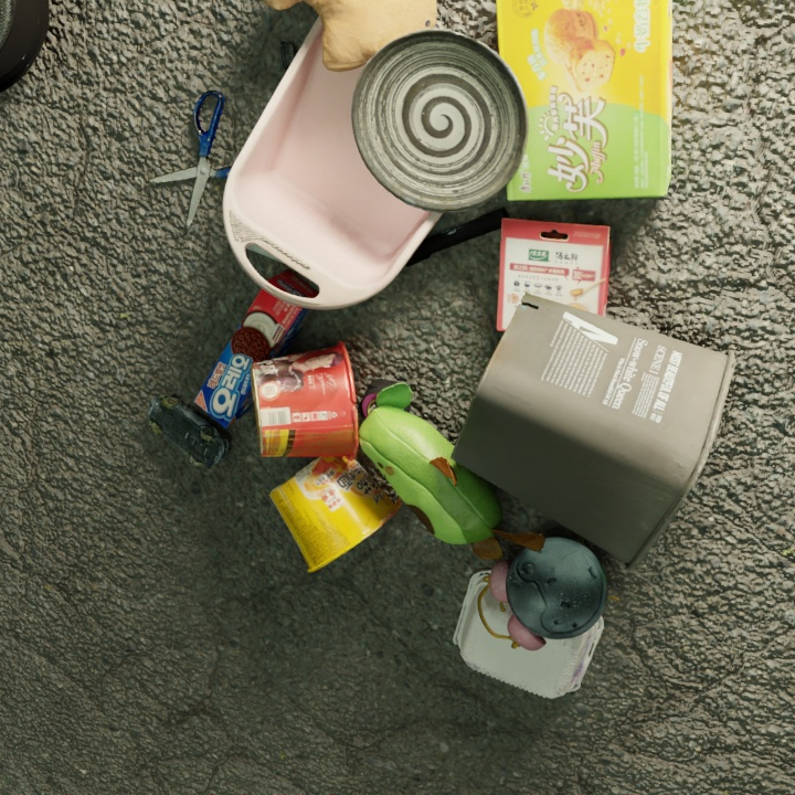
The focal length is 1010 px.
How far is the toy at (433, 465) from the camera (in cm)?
114.8
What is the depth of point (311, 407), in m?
1.108
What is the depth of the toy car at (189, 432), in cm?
131.8
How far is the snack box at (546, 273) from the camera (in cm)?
107.1
